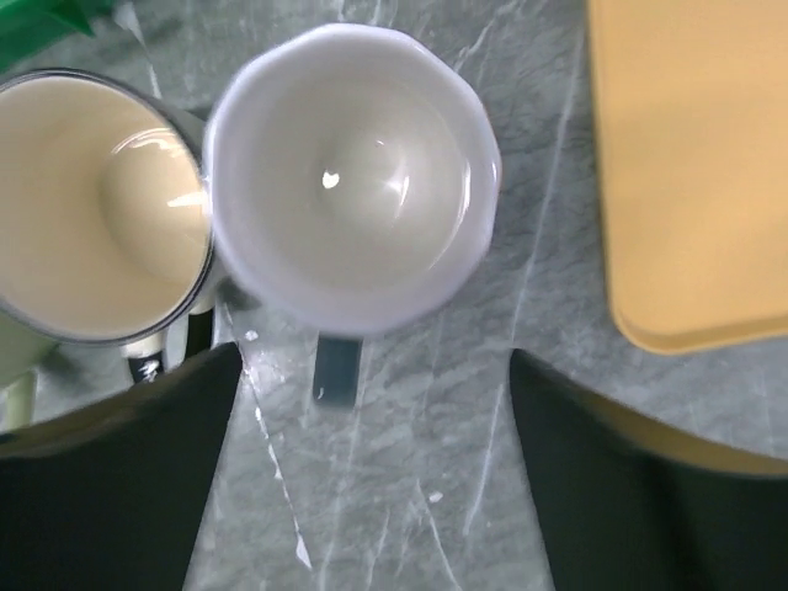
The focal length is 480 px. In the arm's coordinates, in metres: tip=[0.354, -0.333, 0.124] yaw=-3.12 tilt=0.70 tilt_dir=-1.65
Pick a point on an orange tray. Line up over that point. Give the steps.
Orange tray: at (690, 160)
Where the gripper would land: (372, 346)
Error right in the image ~ 0.164 m
Error up in the image ~ 0.070 m
Image right, in the arm's axes = (cos(yaw), sin(yaw)) = (cos(-3.12), sin(-3.12)) = (-1.000, -0.022)
Image up, in the arm's axes = (-sin(yaw), cos(yaw)) = (0.022, -1.000)
Move = error right * image right + error up * image up = 0.164 * (-1.000, -0.022) + 0.070 * (0.022, -1.000) = (-0.162, -0.074) m
Target = tip + move = (0.354, -0.333) + (-0.162, -0.074) = (0.192, -0.407) m
Length of the move = sqrt((-0.162)**2 + (-0.074)**2) = 0.178 m
Lined up before moving (within 0.02 m)? 0.178 >= 0.02, so no
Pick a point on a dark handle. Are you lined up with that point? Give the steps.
Dark handle: at (335, 369)
Where the gripper would land: (372, 346)
Error right in the image ~ -0.012 m
Error up in the image ~ -0.008 m
Image right, in the arm's axes = (cos(yaw), sin(yaw)) = (cos(-3.12), sin(-3.12)) = (-1.000, -0.022)
Image up, in the arm's axes = (-sin(yaw), cos(yaw)) = (0.022, -1.000)
Move = error right * image right + error up * image up = -0.012 * (-1.000, -0.022) + (-0.008) * (0.022, -1.000) = (0.012, 0.008) m
Target = tip + move = (0.354, -0.333) + (0.012, 0.008) = (0.366, -0.325) m
Length of the move = sqrt(0.012**2 + 0.008**2) = 0.014 m
Lined up (within 0.02 m)? 0.014 < 0.02, so yes
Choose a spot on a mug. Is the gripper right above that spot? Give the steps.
Mug: at (355, 185)
Where the gripper would land: (372, 346)
Error right in the image ~ -0.006 m
Error up in the image ~ 0.055 m
Image right, in the arm's axes = (cos(yaw), sin(yaw)) = (cos(-3.12), sin(-3.12)) = (-1.000, -0.022)
Image up, in the arm's axes = (-sin(yaw), cos(yaw)) = (0.022, -1.000)
Move = error right * image right + error up * image up = -0.006 * (-1.000, -0.022) + 0.055 * (0.022, -1.000) = (0.007, -0.055) m
Target = tip + move = (0.354, -0.333) + (0.007, -0.055) = (0.361, -0.388) m
Length of the move = sqrt(0.007**2 + (-0.055)**2) = 0.055 m
Lined up (within 0.02 m)? 0.055 >= 0.02, so no
